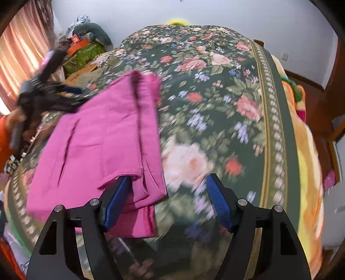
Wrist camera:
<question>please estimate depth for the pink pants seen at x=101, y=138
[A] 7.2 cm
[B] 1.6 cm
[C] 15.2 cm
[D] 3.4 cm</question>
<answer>C</answer>
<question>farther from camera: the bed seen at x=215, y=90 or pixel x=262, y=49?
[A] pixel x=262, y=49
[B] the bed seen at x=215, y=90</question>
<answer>A</answer>
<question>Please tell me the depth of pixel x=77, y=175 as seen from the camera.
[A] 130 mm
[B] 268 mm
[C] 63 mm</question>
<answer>A</answer>
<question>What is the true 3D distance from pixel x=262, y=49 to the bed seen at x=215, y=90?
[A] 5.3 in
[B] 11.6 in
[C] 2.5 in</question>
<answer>B</answer>
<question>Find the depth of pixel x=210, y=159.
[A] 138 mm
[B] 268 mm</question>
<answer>A</answer>
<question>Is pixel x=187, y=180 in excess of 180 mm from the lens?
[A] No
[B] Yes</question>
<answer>A</answer>
